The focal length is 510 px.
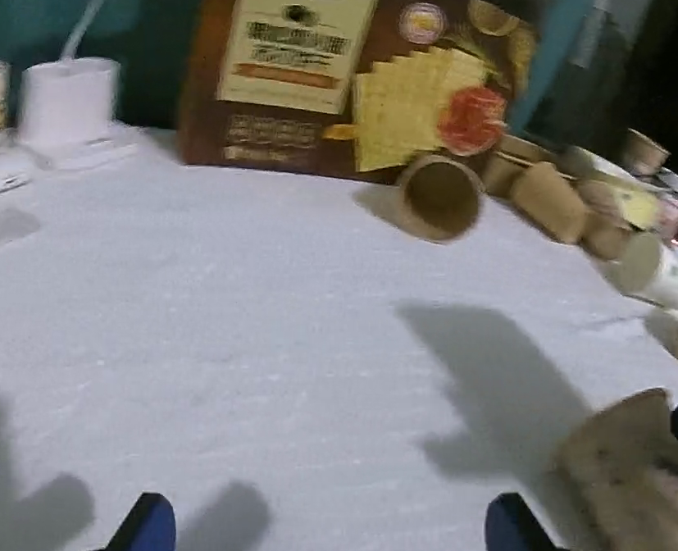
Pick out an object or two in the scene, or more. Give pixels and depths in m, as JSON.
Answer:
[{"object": "cracker box", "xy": [359, 62], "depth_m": 0.426}]

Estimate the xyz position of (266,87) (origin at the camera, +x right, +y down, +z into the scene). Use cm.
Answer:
(-6.0, -16.5, 41.4)

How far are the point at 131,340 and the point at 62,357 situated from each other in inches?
1.45

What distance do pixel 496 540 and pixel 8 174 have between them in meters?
0.38

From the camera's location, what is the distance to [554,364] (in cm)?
33.6

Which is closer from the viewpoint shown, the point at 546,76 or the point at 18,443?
the point at 18,443

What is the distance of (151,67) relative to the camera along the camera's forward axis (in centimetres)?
48.2

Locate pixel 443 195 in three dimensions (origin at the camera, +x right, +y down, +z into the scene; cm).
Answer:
(9.3, -7.4, 44.6)

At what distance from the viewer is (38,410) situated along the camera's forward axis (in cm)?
18.4

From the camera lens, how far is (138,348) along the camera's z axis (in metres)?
0.23

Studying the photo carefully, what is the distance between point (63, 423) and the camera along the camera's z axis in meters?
0.18

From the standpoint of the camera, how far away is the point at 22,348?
0.21 meters

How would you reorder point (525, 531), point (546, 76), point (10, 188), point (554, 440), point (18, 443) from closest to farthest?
point (525, 531) < point (18, 443) < point (554, 440) < point (10, 188) < point (546, 76)

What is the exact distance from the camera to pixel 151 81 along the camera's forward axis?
49.2cm

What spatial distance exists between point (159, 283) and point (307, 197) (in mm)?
189

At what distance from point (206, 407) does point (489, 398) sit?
164mm

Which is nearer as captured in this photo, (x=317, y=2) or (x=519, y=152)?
(x=317, y=2)

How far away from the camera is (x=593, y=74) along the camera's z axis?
4.027 ft
